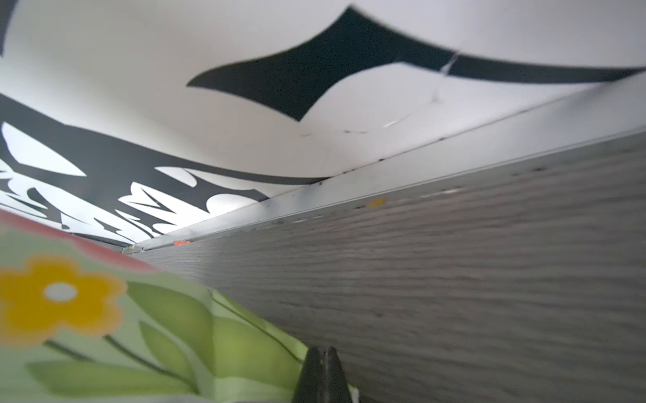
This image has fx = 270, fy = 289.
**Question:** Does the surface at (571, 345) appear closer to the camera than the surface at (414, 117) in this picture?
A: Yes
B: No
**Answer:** A

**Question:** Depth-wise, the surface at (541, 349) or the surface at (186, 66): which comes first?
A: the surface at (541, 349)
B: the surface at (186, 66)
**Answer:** A

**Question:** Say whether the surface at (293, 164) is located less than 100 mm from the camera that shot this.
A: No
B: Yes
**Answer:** A

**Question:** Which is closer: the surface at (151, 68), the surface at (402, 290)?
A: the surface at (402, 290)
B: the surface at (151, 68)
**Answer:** A

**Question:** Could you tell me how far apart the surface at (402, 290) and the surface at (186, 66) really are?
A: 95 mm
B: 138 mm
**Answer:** B

